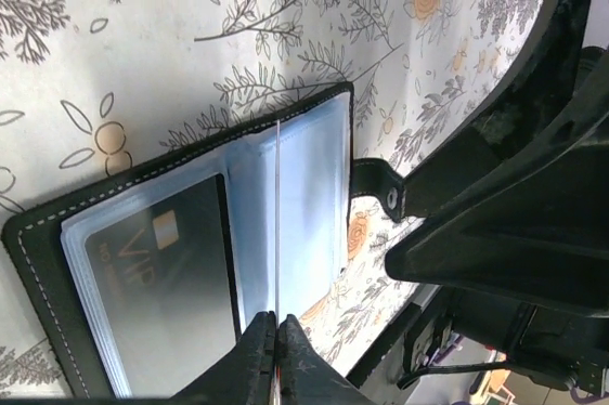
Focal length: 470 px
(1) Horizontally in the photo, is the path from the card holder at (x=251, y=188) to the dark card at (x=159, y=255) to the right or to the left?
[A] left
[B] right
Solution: [A]
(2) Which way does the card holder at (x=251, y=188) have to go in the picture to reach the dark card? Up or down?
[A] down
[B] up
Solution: [A]
